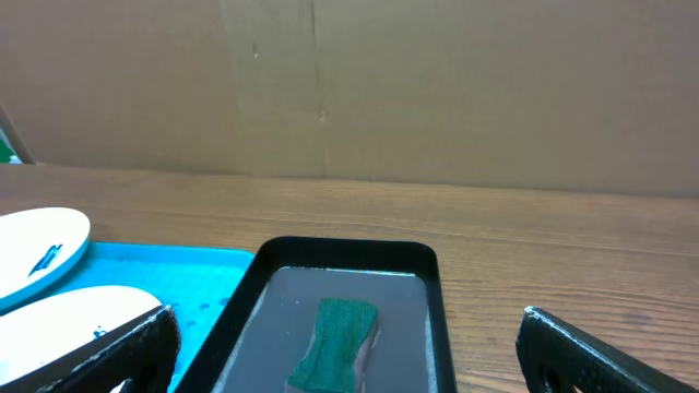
Input: Give me the in-plane correction for aiming the gripper at the green sponge near [329, 371].
Output: 13mm to the left and 158mm down
Input: If the hand keeps moving straight where it points, how far until the fingertips are level with the green sponge near [329, 371]?
Output: Approx. 113mm
